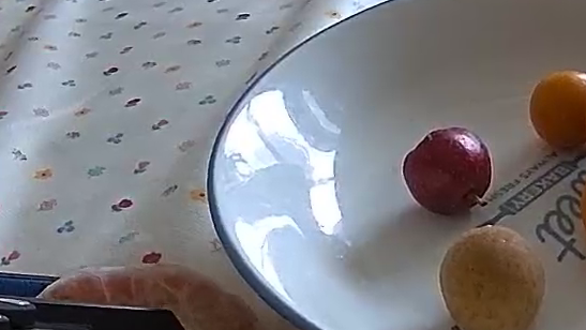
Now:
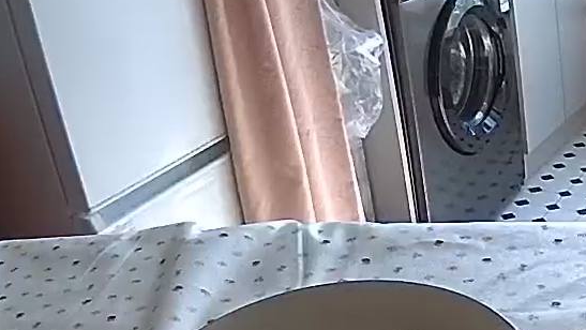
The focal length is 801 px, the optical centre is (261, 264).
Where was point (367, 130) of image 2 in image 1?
out of view
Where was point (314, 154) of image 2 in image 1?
out of view
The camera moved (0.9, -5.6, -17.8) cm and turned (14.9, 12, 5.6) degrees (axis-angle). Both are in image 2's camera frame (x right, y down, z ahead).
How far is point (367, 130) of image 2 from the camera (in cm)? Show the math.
In image 1: out of view, so can't triangulate
Depth by eye ≈ 172.4 cm
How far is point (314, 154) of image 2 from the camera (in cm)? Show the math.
In image 1: out of view, so can't triangulate
Depth by eye ≈ 150.3 cm
